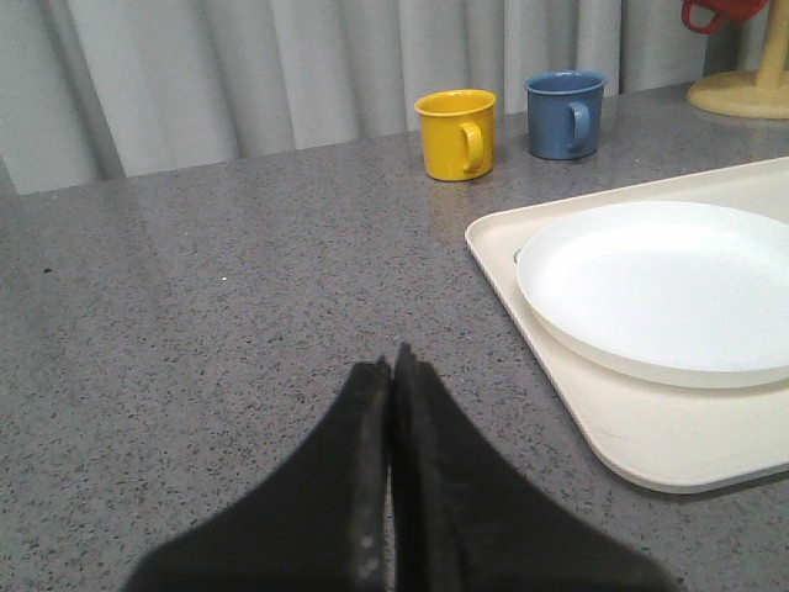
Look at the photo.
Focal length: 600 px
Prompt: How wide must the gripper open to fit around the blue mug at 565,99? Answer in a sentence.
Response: To fit around the blue mug at 565,99, the fingers should spread 66 millimeters.

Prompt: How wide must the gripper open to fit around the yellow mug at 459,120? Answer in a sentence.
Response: The breadth of the yellow mug at 459,120 is about 67 millimeters.

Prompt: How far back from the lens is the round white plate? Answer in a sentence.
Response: As far as I can tell, the round white plate is 379 millimeters from the camera.

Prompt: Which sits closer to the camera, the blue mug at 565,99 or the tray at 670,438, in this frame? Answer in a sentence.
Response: Of the blue mug at 565,99 and the tray at 670,438, the shallower in depth is the tray.

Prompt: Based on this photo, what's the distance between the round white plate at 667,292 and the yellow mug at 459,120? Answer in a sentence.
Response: The vector from the round white plate at 667,292 to the yellow mug at 459,120 has a length of 251 millimeters.

